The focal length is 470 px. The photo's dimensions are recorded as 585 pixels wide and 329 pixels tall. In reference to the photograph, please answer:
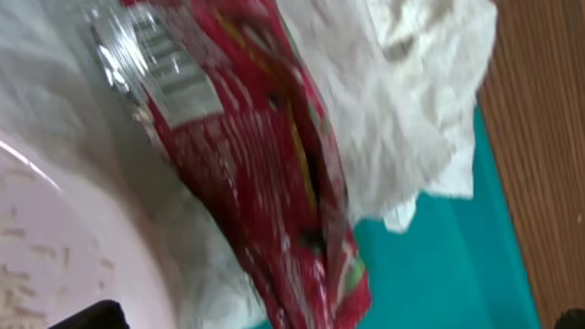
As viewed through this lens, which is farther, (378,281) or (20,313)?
(378,281)

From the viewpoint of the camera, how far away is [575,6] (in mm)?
190

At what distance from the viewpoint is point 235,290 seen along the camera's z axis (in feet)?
0.51

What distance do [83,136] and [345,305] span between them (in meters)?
0.09

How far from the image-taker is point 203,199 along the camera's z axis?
142 mm

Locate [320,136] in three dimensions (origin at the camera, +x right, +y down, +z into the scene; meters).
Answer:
(0.007, -0.007, 0.121)

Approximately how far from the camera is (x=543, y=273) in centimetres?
22.8

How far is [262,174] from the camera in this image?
0.13 meters

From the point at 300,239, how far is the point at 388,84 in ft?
0.17

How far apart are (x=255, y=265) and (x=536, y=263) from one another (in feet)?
0.51

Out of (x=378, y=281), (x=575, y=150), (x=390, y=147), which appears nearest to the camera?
(x=390, y=147)

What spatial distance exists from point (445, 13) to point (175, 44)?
73 mm

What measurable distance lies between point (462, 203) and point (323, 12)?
105mm

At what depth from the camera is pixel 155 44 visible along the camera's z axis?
12.1cm

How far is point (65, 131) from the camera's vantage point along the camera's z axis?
120 millimetres

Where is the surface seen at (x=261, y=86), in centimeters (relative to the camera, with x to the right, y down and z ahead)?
(-0.7, -2.0, 11.9)

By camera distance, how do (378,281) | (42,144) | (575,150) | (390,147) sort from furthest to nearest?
(575,150) → (378,281) → (390,147) → (42,144)

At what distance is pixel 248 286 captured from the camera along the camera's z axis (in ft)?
0.52

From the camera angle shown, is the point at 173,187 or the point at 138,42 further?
the point at 173,187

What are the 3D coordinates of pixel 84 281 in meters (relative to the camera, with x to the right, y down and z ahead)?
(-0.056, 0.032, 0.134)

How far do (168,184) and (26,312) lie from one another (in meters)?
0.05

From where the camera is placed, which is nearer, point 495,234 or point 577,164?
point 495,234

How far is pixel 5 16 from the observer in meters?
0.11
